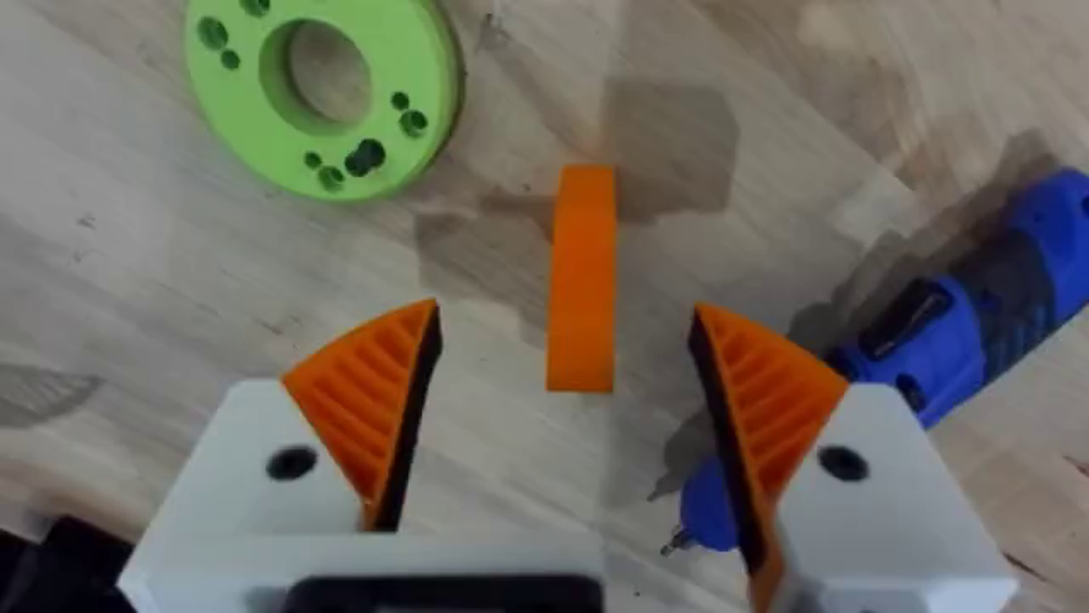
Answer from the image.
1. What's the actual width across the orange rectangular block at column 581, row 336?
approximately 19 millimeters
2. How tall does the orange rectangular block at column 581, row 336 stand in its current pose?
approximately 90 millimeters
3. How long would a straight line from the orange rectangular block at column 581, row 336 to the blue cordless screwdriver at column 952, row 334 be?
approximately 143 millimeters
